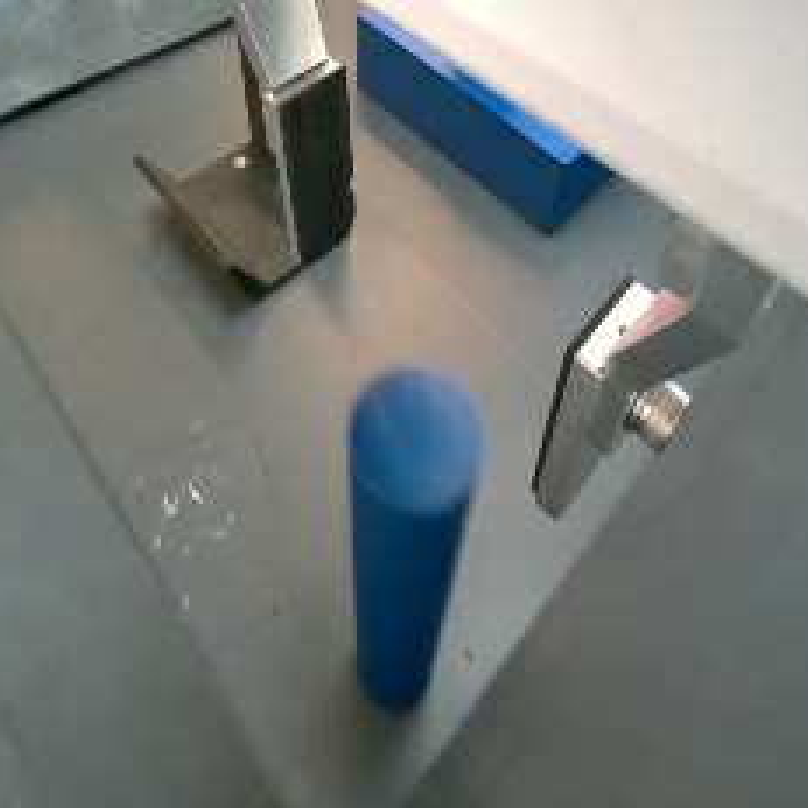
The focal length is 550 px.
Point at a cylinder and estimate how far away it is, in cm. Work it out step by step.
Pixel: (417, 438)
Edge pixels: (355, 538), (459, 538)
Span in the image = 459 - 355 = 104 px
Real span ≈ 3.3 cm
Distance = focal length × real span / span in the image = 550 × 3.3 / 104 = 17.5 cm
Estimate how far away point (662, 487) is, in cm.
30.9
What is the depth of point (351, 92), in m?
0.515
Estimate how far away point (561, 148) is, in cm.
40.9
